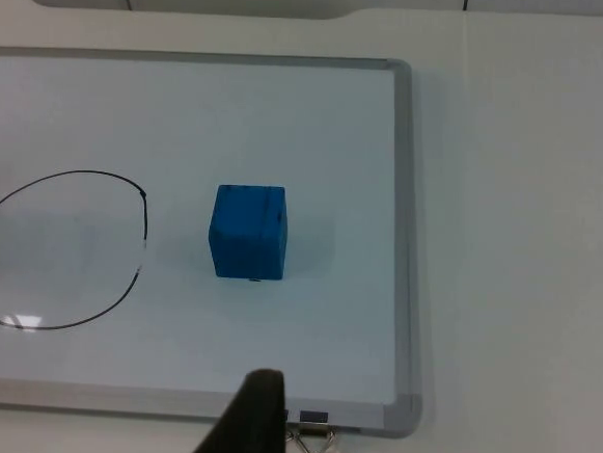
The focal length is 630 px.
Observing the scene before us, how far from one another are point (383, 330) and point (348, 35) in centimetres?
37.9

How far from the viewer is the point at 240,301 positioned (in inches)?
18.22

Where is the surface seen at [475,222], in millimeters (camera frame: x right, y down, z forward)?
(142, -3, 513)

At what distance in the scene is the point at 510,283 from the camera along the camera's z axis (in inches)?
18.60

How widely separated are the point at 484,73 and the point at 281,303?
344 millimetres

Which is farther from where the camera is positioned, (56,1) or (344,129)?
(56,1)

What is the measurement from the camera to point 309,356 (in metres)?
0.431

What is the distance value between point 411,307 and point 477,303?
0.049 m

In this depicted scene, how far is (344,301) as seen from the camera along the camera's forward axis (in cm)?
46.0

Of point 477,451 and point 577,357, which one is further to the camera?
point 577,357

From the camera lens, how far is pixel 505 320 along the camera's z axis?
45.1 cm

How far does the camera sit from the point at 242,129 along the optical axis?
23.17 inches

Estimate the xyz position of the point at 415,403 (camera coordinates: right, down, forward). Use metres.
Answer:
(0.074, 0.115, 0.408)

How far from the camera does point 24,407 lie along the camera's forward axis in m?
0.418

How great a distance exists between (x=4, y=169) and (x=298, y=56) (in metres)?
0.302

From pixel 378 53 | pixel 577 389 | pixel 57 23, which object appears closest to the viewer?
pixel 577 389

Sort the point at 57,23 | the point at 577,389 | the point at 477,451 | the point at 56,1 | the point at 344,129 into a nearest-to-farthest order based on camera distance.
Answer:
the point at 477,451, the point at 577,389, the point at 344,129, the point at 57,23, the point at 56,1

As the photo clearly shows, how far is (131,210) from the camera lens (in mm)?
525

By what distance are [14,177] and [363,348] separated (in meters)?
0.339

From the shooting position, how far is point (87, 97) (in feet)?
2.056

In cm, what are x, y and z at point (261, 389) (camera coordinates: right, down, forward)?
(-0.7, 2.8, 10.7)

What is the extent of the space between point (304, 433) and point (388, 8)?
0.521 metres

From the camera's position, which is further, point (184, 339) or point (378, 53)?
point (378, 53)
